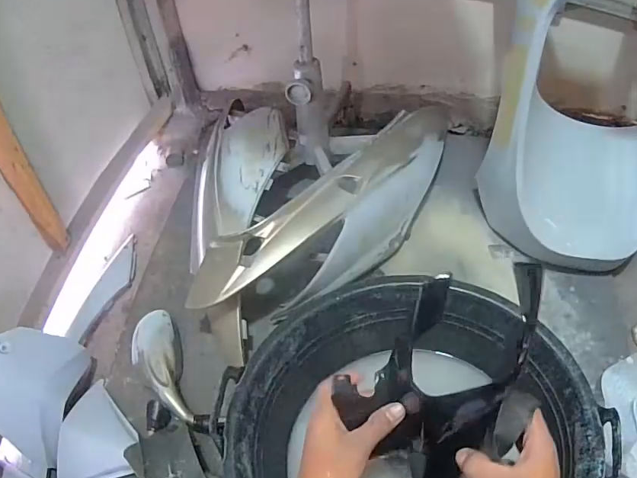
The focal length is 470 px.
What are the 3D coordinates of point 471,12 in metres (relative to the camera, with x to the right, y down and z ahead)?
(0.344, -0.561, 0.999)

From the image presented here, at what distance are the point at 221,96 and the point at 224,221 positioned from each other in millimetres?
587

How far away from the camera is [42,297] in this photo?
0.850m

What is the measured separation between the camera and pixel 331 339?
657 millimetres

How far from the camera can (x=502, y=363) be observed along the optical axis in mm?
629

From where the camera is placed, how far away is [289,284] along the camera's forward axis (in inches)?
34.74

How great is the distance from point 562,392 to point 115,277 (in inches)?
35.03

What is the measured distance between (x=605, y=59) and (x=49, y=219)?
1.302m

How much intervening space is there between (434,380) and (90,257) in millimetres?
817

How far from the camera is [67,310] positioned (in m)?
0.875

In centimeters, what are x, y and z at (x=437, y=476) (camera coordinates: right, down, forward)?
(10.7, 22.1, 38.6)

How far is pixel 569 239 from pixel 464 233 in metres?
0.224

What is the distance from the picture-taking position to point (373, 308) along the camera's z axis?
68.1 centimetres

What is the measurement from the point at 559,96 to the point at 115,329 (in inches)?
45.83

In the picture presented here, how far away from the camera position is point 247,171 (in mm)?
873

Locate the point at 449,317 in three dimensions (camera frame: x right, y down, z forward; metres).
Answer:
(0.183, 0.109, 0.636)

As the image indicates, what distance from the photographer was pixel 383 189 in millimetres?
837

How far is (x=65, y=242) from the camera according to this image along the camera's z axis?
2.972ft
